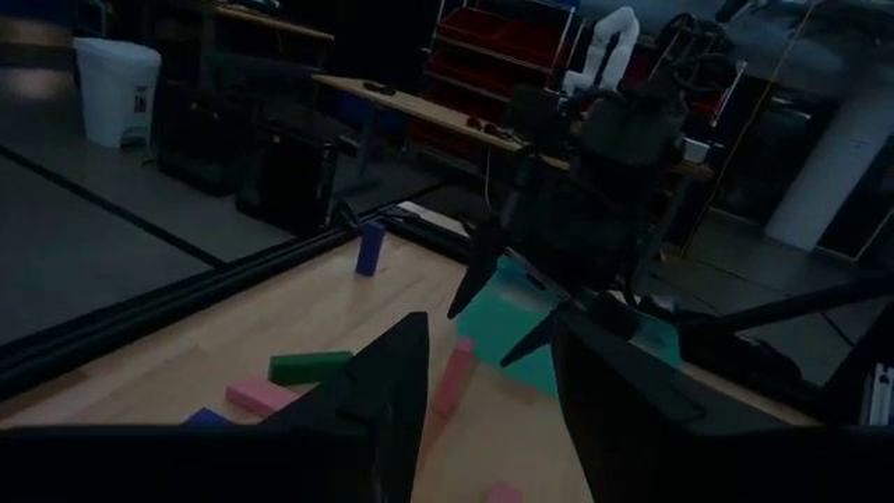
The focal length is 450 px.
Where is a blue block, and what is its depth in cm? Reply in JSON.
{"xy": [373, 229], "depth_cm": 61.5}
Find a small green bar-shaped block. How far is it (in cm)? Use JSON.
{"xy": [296, 369], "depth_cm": 40.8}
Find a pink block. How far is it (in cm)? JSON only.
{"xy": [461, 363], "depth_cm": 42.0}
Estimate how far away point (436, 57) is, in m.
3.872
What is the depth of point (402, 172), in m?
4.044
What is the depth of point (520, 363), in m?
0.526
